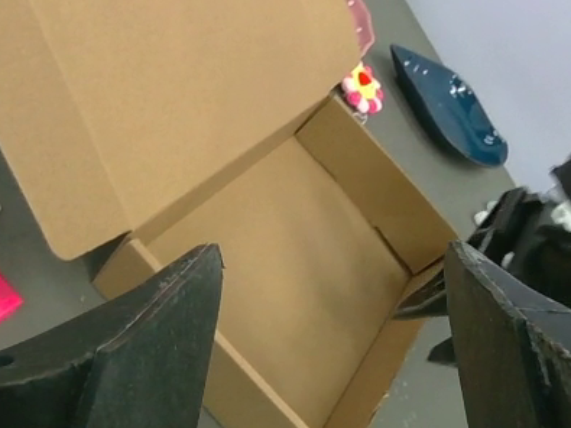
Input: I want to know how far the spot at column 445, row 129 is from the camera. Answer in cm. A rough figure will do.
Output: Approximately 70 cm.
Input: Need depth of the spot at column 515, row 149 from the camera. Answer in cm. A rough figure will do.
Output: Close to 83 cm.
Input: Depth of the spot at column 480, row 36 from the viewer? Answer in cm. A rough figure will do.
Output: I'd estimate 85 cm.
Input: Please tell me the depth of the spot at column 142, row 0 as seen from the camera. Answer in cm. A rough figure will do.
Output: Depth: 33 cm.
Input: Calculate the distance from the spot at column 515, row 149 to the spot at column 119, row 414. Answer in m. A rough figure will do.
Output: Roughly 0.85 m in a straight line.
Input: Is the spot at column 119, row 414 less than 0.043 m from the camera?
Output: No
